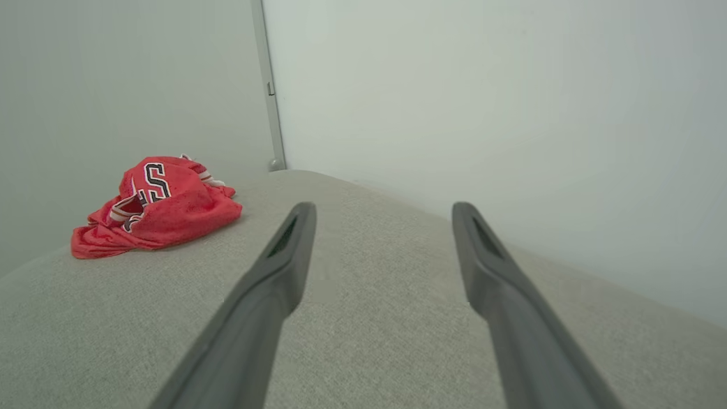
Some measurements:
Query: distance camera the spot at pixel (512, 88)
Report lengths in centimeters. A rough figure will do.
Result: Around 52 centimeters.
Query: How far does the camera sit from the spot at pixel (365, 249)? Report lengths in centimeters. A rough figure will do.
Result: Around 41 centimeters.
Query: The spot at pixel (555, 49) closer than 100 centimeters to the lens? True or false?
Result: True.
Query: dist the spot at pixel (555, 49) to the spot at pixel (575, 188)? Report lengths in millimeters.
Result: Around 210 millimeters.
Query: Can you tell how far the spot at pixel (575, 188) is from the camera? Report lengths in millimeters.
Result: Around 506 millimeters.
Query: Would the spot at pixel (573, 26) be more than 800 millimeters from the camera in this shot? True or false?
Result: False.
